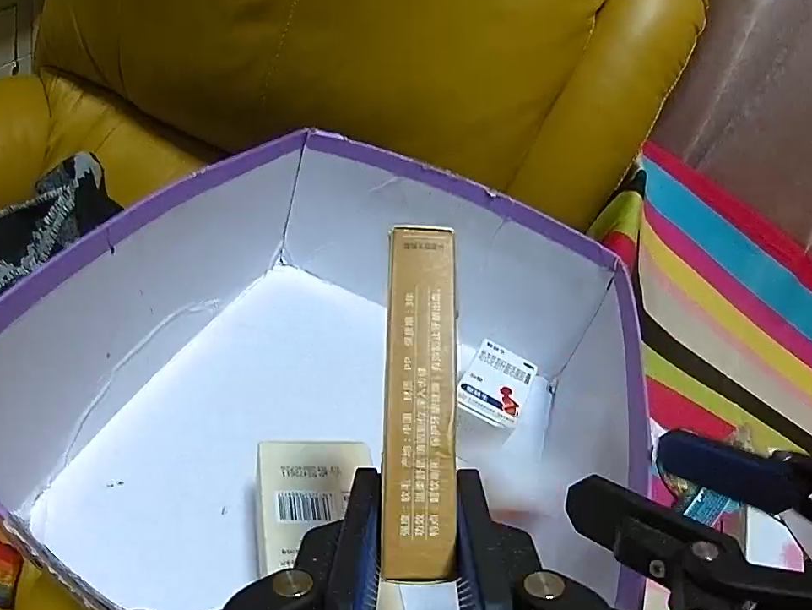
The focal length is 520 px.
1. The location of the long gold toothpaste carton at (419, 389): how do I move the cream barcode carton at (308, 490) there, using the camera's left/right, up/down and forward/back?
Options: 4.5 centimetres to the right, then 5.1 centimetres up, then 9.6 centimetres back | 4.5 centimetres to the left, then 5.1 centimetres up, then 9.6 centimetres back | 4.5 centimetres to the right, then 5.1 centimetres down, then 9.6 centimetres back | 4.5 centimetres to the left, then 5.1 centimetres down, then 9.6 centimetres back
4.5 centimetres to the right, then 5.1 centimetres up, then 9.6 centimetres back
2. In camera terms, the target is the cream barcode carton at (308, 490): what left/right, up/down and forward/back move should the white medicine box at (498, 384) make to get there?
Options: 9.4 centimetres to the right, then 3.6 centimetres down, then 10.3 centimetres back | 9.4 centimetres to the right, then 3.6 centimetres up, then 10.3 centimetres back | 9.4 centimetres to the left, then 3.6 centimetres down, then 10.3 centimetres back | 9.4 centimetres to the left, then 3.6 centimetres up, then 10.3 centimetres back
9.4 centimetres to the left, then 3.6 centimetres down, then 10.3 centimetres back
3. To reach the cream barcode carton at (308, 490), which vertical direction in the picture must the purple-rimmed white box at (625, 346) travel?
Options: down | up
down
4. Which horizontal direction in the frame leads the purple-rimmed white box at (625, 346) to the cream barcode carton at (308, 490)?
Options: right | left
left
